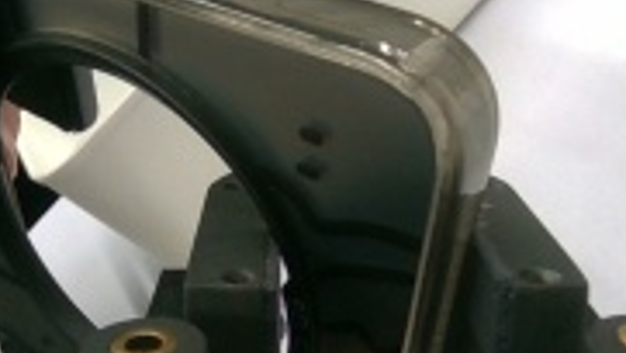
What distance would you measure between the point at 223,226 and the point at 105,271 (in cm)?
33.9

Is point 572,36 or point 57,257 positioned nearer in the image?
point 572,36

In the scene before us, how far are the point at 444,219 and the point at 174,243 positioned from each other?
9.77 inches

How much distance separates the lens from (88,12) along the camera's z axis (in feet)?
0.271

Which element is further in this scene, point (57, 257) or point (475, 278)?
point (57, 257)

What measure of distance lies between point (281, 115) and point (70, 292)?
1.211 ft

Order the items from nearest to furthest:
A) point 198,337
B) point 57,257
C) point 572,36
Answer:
point 198,337 → point 572,36 → point 57,257

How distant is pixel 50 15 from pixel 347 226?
4.0 cm

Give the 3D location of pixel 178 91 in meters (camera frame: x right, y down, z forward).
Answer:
(-0.015, -0.009, 0.085)

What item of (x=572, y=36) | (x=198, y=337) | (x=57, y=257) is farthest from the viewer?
(x=57, y=257)

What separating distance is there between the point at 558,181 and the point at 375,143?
0.649ft

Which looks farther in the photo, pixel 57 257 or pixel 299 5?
pixel 57 257

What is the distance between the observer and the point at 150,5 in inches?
3.16

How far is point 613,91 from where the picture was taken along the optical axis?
271 millimetres

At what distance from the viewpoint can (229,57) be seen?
0.262 ft

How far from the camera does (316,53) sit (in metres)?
0.076

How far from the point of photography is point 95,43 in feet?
0.277

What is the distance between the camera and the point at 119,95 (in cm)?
28.4

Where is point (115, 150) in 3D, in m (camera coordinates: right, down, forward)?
(-0.074, -0.009, 0.284)

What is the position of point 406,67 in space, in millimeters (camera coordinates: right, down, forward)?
(9, -10, 74)

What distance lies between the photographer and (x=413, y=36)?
7.7 cm

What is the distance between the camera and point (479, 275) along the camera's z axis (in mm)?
80
